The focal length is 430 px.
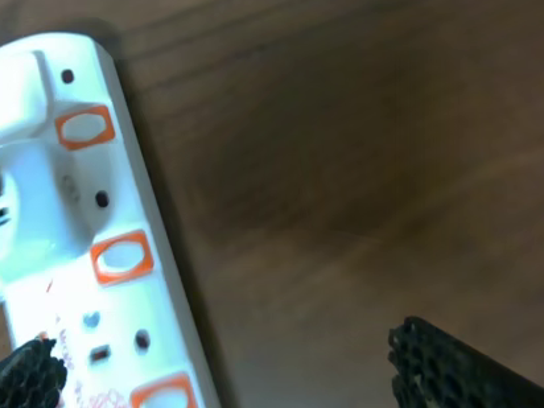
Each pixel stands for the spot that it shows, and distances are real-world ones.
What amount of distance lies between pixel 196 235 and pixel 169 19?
0.326 feet

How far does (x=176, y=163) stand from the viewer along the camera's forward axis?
18.0 centimetres

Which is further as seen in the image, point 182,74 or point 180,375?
point 182,74

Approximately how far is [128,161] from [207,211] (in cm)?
3.8

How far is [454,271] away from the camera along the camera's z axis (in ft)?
0.532

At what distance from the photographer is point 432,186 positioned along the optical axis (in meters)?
0.167

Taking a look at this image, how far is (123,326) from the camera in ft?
0.483

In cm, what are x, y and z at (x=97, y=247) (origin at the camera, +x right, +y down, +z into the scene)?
(-6.5, 1.6, 15.1)

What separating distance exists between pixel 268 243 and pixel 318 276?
0.075 feet

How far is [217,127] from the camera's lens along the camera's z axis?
0.591ft

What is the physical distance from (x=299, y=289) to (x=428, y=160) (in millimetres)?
68

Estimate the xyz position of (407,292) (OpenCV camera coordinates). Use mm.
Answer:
(48, 32, 163)

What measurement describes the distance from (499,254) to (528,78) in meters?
0.064

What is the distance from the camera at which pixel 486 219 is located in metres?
0.163

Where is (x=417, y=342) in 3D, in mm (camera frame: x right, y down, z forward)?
(30, 29, 94)

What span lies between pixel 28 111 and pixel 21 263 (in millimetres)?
67

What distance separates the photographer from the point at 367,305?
16.4 cm

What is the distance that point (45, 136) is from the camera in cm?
15.9

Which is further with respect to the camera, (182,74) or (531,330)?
(182,74)

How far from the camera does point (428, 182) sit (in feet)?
0.549

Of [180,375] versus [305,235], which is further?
[305,235]
